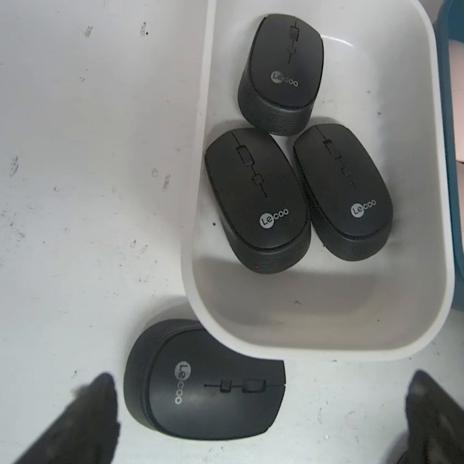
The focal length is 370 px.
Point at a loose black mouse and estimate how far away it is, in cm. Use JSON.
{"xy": [202, 385], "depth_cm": 21.0}
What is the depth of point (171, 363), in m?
0.21
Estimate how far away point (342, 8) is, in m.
0.29
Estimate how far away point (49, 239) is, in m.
0.24
